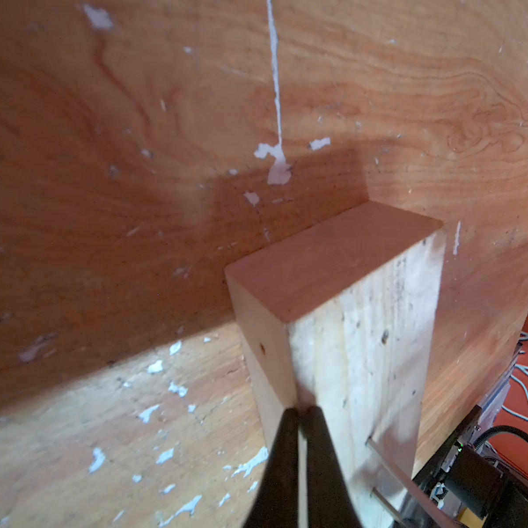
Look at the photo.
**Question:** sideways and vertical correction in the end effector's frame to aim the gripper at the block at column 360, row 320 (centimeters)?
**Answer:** right: 1.8 cm, up: 2.7 cm

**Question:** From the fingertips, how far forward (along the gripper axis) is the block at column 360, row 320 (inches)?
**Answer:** roughly 0.6 in

